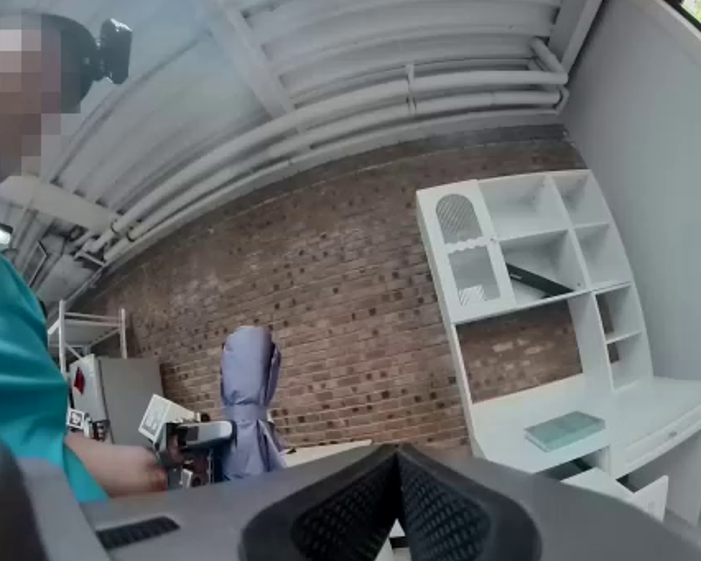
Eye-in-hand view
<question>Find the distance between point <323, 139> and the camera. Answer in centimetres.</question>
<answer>That's 152.6 centimetres.</answer>
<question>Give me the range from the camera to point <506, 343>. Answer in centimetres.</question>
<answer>114.5 centimetres.</answer>
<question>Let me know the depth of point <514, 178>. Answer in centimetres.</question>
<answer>The camera is 107.1 centimetres from point <514, 178>.</answer>
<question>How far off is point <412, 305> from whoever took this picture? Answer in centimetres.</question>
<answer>It's about 134.4 centimetres away.</answer>
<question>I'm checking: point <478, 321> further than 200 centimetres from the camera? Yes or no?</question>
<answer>no</answer>
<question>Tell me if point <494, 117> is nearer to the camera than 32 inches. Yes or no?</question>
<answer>no</answer>
